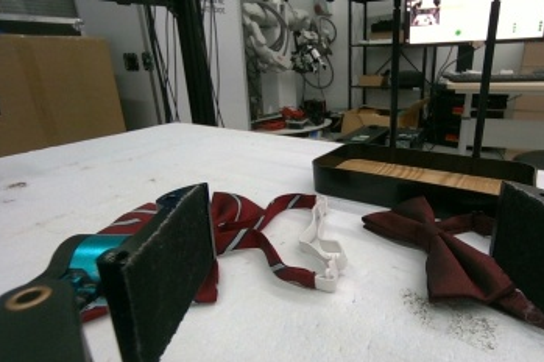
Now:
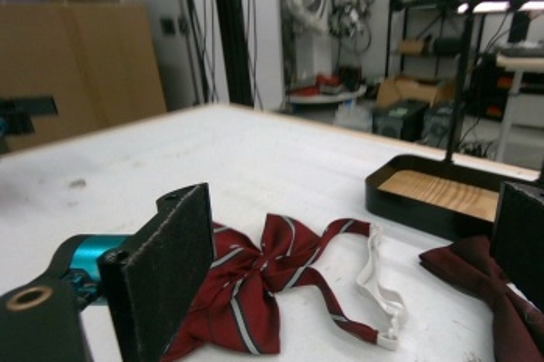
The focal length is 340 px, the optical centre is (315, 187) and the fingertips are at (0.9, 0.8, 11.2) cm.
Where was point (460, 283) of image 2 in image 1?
[399, 234]
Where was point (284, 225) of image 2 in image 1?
[230, 200]
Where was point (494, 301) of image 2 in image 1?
[429, 243]
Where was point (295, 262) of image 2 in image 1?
[237, 226]
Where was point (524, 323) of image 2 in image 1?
[454, 255]
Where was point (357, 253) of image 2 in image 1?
[303, 223]
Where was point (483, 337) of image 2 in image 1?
[420, 276]
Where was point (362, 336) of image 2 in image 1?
[301, 281]
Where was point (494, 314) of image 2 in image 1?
[429, 254]
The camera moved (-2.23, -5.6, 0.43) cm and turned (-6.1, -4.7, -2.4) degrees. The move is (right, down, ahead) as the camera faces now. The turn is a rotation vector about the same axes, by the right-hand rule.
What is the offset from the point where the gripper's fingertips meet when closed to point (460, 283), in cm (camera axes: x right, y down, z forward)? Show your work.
Same point in image 1: (399, 234)
Lens distortion: small
Without the rotation = (399, 234) rotated by (6.1, 4.7, 2.4) degrees = (427, 202)
Shift in y = 202 − 283 = -81 px
Pixels from centre = 202 − 187 = 15 px
Depth = (focal length × move down − pixels from centre × move ahead) / shift = (340 × (-5.6) − 15 × 0.43) / (-81) = (-1904 − 6.45) / (-81) = -1910.45 / (-81) = 23.6 cm
Right of the camera = (x − centre x) × depth / focal length = (460 − 315) × 23.6 / 340 = 10.1 cm
Down from the camera = (y − centre y) × depth / focal length = (283 − 187) × 23.6 / 340 = 6.7 cm
Offset = (right, down, depth) − fingertips = (10.1, 6.7, 23.6) − (0.9, 0.8, 11.2) = (9.2, 5.9, 12.4) cm
Between the fingers? no
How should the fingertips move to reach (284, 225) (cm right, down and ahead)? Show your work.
Same point in image 1: (230, 200)
Lens distortion: small
Without the rotation = (230, 200) rotated by (6.1, 4.7, 2.4) degrees = (259, 161)
Shift in y = 161 − 225 = -64 px
Pixels from centre = 161 − 187 = -26 px
Depth = (focal length × move down − pixels from centre × move ahead) / shift = (340 × (-5.6) − (-26) × 0.43) / (-64) = (-1904 − (-11.18)) / (-64) = -1892.82 / (-64) = 29.6 cm
Right of the camera = (x − centre x) × depth / focal length = (284 − 315) × 29.6 / 340 = -2.7 cm
Down from the camera = (y − centre y) × depth / focal length = (225 − 187) × 29.6 / 340 = 3.3 cm
Offset = (right, down, depth) − fingertips = (-2.7, 3.3, 29.6) − (0.9, 0.8, 11.2) = (-3.6, 2.5, 18.4) cm
Between the fingers? no
